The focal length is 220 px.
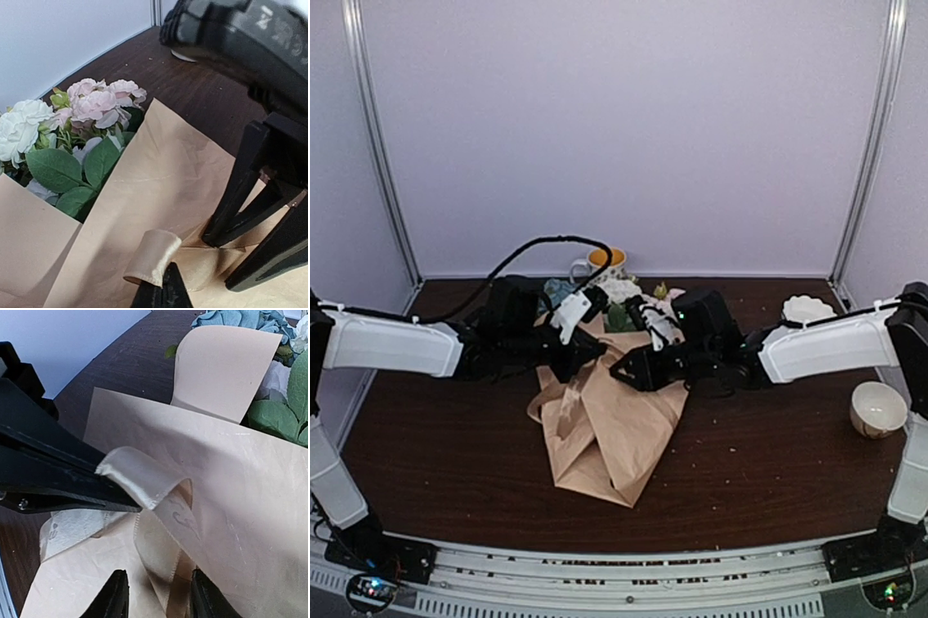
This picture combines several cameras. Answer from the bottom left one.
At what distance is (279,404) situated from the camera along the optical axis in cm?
12.2

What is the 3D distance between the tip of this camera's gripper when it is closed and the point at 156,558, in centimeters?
1.0

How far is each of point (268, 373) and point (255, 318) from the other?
0.321 ft

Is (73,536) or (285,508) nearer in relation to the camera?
(285,508)

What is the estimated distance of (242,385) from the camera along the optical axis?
13.0 cm

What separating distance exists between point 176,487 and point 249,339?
131 millimetres

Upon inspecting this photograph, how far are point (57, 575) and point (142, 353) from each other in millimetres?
425

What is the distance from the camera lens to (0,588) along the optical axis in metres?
0.283

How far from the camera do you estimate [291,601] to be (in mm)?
81

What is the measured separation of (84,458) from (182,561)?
0.198 feet

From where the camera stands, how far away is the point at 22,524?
32.9cm

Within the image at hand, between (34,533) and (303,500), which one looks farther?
(34,533)

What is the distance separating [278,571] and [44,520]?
0.322m

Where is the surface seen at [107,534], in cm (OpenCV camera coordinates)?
(-2.6, 4.0, 11.7)

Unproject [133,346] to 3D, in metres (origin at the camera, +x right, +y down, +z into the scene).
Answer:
(-0.049, -0.272, 0.453)

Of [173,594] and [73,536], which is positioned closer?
[173,594]

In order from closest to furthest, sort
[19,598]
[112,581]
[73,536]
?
[112,581] → [73,536] → [19,598]

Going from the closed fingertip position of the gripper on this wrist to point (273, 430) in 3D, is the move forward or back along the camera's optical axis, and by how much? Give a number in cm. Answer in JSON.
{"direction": "forward", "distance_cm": 3.1}

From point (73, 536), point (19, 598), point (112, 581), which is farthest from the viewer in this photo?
point (19, 598)

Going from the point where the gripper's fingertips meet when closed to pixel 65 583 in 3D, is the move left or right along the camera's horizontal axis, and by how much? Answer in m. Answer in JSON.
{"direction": "left", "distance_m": 0.057}

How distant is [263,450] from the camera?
10.6 centimetres

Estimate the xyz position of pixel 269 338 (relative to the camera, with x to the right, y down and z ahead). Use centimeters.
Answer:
(8.4, -9.2, 12.6)

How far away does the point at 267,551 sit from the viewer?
3.83 inches

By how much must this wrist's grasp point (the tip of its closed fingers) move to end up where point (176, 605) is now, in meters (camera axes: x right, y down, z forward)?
(0.009, 0.016, 0.000)

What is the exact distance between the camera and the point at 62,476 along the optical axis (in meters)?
0.072

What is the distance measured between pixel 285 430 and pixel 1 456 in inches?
5.78

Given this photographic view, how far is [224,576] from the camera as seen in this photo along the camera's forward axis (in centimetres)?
9.5
